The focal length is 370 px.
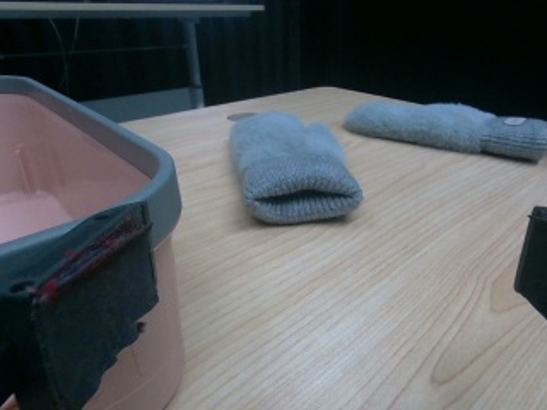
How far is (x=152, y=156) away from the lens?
11.8 centimetres

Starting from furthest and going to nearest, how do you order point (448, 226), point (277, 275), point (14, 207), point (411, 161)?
1. point (411, 161)
2. point (14, 207)
3. point (448, 226)
4. point (277, 275)

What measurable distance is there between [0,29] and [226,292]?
1.68m

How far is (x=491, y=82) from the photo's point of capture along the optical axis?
654 millimetres

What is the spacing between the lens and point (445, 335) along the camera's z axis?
0.17 meters

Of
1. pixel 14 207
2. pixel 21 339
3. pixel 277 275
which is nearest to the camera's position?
pixel 21 339

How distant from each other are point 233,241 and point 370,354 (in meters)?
0.12

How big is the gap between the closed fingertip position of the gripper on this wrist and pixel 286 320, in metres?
0.08

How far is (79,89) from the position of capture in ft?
5.27

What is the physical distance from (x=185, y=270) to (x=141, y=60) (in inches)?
66.87

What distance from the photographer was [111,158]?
166 mm

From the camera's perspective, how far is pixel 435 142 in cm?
38.6

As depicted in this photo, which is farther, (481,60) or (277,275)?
(481,60)

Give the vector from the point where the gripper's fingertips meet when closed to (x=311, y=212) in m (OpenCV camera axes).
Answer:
(0.009, -0.002, 0.141)

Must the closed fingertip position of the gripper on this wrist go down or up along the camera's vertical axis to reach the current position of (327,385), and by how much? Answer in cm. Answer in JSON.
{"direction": "down", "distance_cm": 6.5}

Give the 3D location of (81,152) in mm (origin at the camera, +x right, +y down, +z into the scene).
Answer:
(-102, -28, 205)

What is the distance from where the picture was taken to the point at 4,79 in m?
0.28

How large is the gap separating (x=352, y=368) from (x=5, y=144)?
11.57 inches

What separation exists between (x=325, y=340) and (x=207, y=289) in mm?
71

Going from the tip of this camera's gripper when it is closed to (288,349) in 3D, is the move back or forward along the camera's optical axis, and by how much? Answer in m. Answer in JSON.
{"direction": "forward", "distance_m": 0.052}

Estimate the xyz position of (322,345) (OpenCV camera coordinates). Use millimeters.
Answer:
(22, 63, 165)

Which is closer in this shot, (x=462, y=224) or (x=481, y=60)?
(x=462, y=224)

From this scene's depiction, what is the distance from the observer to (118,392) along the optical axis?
10.3 centimetres

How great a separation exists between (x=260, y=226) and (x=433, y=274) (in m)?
0.12

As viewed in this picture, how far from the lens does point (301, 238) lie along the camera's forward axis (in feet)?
0.80

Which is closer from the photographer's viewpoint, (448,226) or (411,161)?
(448,226)

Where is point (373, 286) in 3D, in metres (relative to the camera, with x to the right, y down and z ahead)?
(0.055, 0.044, 0.198)
